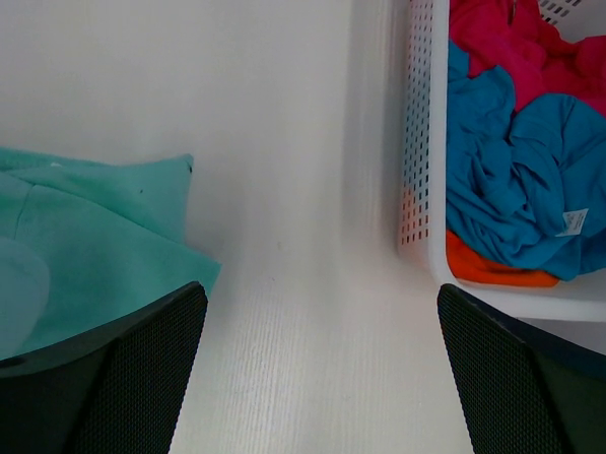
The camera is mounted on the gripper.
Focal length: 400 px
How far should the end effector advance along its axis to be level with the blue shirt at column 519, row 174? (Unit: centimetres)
18.5 cm
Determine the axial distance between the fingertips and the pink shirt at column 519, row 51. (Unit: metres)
0.313 m
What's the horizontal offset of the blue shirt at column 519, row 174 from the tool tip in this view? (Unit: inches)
6.7 in to the right
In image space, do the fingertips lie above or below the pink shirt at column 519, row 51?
below
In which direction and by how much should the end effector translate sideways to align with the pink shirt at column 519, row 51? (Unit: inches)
7.5 in to the right
